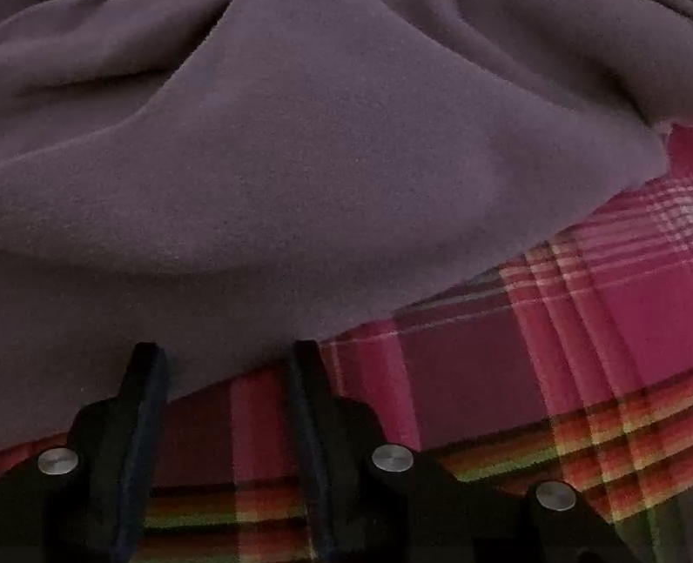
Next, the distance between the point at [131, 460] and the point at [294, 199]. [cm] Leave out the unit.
6.4

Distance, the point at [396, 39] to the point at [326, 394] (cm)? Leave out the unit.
8.6

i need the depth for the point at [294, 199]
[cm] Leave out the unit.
11.6

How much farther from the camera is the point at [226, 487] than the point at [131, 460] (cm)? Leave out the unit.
3.8

